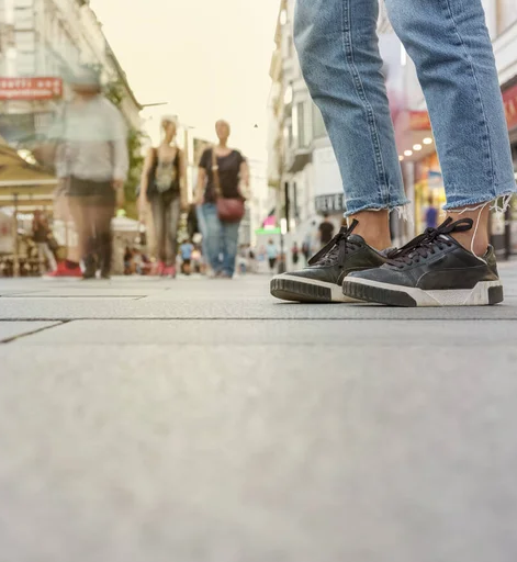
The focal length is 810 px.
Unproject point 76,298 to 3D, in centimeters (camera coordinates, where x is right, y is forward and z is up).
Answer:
(-65, 289, -6)

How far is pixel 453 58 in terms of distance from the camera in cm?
202

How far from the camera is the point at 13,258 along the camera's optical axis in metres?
13.2

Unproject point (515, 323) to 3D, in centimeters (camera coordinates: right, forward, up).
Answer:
(48, 150, -8)

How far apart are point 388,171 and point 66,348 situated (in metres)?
1.43

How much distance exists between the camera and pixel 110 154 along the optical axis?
7176 millimetres

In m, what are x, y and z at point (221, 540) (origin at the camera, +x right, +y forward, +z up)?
(-0.02, 0.35, -0.11)

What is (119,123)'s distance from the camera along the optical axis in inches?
284

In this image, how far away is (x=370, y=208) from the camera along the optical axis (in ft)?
7.51

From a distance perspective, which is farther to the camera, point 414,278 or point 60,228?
point 60,228

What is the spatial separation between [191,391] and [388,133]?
5.80ft

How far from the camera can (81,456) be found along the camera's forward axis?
1.60 feet

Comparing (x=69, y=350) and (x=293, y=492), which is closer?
(x=293, y=492)

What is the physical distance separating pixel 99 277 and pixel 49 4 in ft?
102

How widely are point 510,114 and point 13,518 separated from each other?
14018 mm

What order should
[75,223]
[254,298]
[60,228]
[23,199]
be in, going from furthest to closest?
[60,228] → [23,199] → [75,223] → [254,298]

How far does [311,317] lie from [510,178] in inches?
30.5

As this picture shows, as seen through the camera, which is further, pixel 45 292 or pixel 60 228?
pixel 60 228

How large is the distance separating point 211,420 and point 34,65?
34.4 meters

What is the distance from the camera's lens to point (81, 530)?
37 cm

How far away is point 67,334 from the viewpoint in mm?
1304

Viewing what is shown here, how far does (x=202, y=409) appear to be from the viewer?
24.1 inches

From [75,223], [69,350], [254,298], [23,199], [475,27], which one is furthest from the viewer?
[23,199]
